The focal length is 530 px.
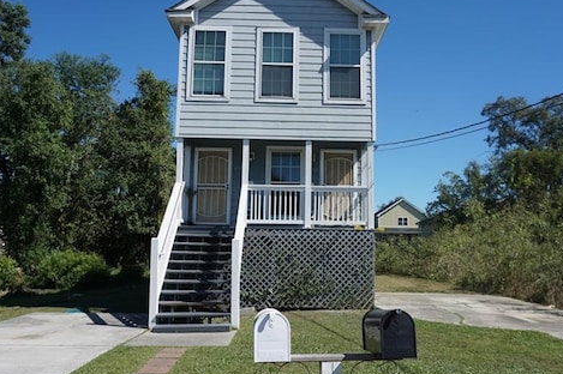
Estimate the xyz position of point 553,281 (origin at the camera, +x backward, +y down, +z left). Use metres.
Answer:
(-13.57, 2.48, -7.17)

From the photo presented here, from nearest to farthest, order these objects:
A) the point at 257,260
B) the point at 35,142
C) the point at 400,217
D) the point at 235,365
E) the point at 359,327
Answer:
the point at 235,365 < the point at 359,327 < the point at 257,260 < the point at 35,142 < the point at 400,217

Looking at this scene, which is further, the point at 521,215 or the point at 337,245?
the point at 521,215

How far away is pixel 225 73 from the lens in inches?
494

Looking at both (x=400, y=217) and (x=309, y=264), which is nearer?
(x=309, y=264)

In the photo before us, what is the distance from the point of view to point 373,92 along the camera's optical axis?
12417mm

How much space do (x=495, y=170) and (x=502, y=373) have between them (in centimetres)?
3955

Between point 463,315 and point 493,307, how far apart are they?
2176 millimetres

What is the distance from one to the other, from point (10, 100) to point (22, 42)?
17.4ft

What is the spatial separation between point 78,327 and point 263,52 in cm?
730

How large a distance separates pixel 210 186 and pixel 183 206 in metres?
0.89

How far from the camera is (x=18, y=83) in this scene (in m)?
20.9

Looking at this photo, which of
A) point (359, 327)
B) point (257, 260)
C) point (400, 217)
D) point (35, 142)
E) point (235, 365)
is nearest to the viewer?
point (235, 365)

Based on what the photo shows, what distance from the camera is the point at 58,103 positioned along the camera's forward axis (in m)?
20.2

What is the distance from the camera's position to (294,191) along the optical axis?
485 inches

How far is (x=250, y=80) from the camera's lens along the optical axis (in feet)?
41.1

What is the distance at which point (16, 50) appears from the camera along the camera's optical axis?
24070 millimetres

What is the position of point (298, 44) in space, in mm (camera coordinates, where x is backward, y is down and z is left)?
(-12673, -3442, -411)

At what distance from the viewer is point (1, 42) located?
77.7ft

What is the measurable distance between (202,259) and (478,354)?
607cm

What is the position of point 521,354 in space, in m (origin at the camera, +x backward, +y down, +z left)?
(-7.15, 2.31, -3.32)

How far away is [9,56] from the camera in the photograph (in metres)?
24.0
